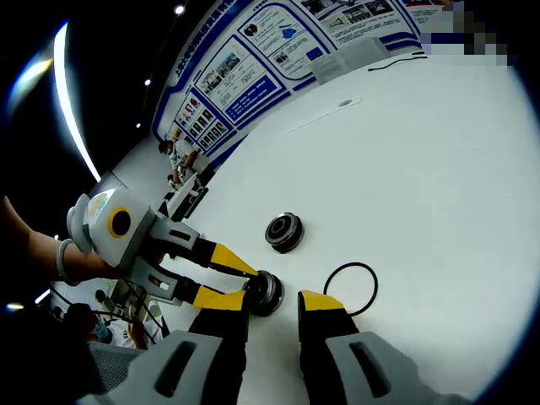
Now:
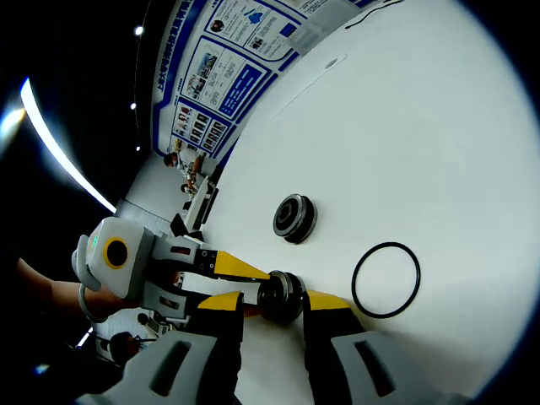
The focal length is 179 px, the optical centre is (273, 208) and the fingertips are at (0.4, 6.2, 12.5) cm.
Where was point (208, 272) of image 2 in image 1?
[202, 260]
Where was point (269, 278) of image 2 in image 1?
[257, 274]
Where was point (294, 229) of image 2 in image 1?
[284, 241]
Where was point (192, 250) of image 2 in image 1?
[192, 237]
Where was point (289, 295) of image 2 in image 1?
[272, 293]
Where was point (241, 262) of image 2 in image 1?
[236, 257]
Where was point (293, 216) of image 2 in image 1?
[285, 230]
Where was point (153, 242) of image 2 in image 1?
[152, 221]
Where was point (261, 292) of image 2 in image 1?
[248, 285]
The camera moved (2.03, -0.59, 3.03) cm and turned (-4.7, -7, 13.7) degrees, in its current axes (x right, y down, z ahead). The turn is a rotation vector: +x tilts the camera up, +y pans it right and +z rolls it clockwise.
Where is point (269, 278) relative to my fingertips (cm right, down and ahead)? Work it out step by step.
Same point in image 1: (257, 274)
Lens distortion: small
Corrected for the turn = (257, 274) rotated by (4.7, 7, -13.7) degrees = (293, 257)
Disparity in x = 293 - 269 = 24 px
Pixels from centre = 293 - 273 = 20 px
Depth = (focal length × move right - pixels from centre × move ahead) / disparity = (179 × 2.03 - 20 × 3.03) / 24 = (363.37 - 60.6) / 24 = 302.77 / 24 = 12.6 cm
Right of the camera ≈ -0.3 cm
Down from the camera ≈ 5.1 cm
From the fingertips = (right, down, depth) - fingertips = (-0.3, 5.1, 12.6) - (0.4, 6.2, 12.5) = (-0.7, -1.1, 0.1) cm
Between the fingers? maybe
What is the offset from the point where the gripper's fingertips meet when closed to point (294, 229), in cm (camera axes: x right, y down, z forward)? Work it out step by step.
Same point in image 1: (284, 241)
Lens distortion: small
Corrected for the turn = (284, 241) rotated by (4.7, 7, -13.7) degrees = (312, 220)
Disparity in x = 312 - 294 = 18 px
Pixels from centre = 312 - 273 = 39 px
Depth = (focal length × move right - pixels from centre × move ahead) / disparity = (179 × 2.03 - 39 × 3.03) / 18 = (363.37 - 118.17) / 18 = 245.2 / 18 = 13.6 cm
Right of the camera = (x - centre x) × depth / focal length = (294 - 273) × 13.6 / 179 = 1.6 cm
Down from the camera = (y - centre y) × depth / focal length = (229 - 208) × 13.6 / 179 = 1.6 cm
From the fingertips = (right, down, depth) - fingertips = (1.6, 1.6, 13.6) - (0.4, 6.2, 12.5) = (1.2, -4.6, 1.1) cm
Between the fingers? no
